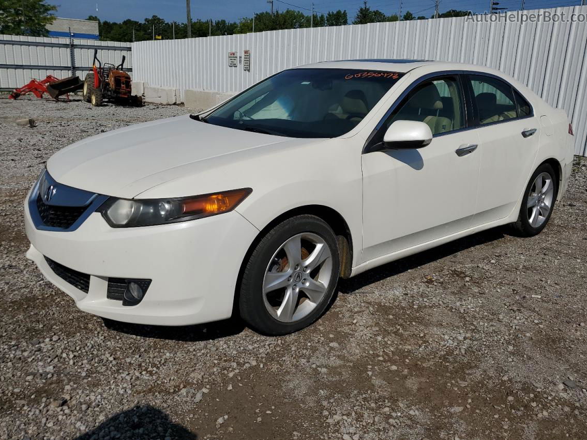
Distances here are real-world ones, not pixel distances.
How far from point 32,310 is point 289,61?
43.4 ft

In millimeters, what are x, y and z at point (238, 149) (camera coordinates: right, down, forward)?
(-327, -420, 3233)

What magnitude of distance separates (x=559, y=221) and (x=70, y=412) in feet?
17.6

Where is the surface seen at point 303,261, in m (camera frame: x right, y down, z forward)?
(0.06, 0.25, 3.23)

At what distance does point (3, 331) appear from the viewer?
10.7 feet

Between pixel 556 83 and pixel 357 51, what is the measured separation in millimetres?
4966

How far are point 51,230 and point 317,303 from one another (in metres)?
1.60

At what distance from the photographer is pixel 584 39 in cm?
938

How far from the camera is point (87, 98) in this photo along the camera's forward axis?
20483mm

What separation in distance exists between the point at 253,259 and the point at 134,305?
67 centimetres

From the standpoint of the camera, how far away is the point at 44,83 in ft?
68.3

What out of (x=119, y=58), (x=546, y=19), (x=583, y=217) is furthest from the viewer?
(x=119, y=58)

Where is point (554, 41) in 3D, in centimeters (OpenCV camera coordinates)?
(474, -325, 975)

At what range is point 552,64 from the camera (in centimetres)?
982

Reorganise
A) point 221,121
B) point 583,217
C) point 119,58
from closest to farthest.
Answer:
point 221,121, point 583,217, point 119,58

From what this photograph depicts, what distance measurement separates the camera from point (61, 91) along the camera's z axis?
66.2 feet

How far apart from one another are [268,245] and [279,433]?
98 cm

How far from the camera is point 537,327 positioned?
11.6 feet

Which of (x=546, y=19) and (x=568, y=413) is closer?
(x=568, y=413)

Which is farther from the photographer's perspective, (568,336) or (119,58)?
(119,58)

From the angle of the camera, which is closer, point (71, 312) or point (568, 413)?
point (568, 413)

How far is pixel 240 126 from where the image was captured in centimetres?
387

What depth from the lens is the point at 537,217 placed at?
5217 millimetres
